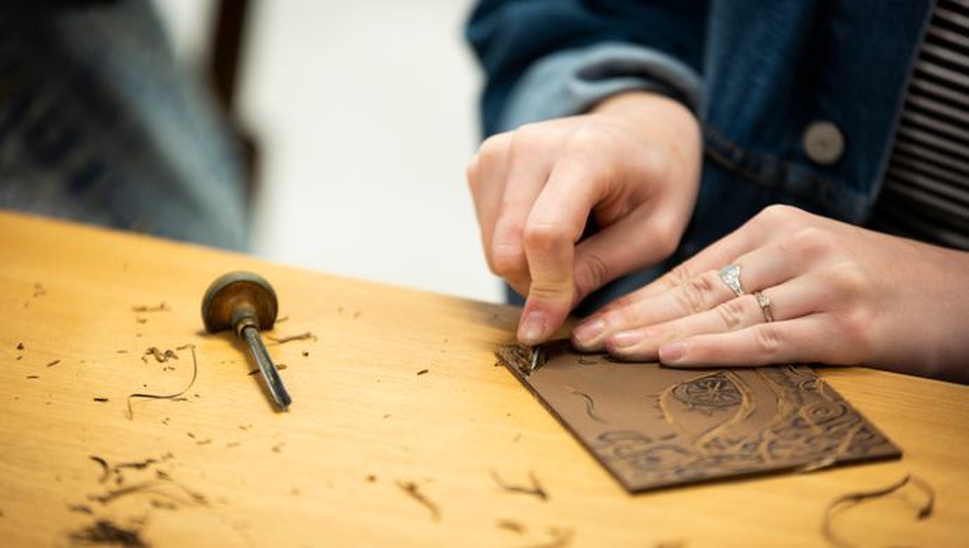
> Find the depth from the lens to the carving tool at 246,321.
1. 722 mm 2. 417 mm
1. 722 mm
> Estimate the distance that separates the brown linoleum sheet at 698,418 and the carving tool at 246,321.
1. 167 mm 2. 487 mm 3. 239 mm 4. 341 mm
3. 239 mm
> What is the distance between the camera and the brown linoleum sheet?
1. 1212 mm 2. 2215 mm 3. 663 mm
3. 663 mm
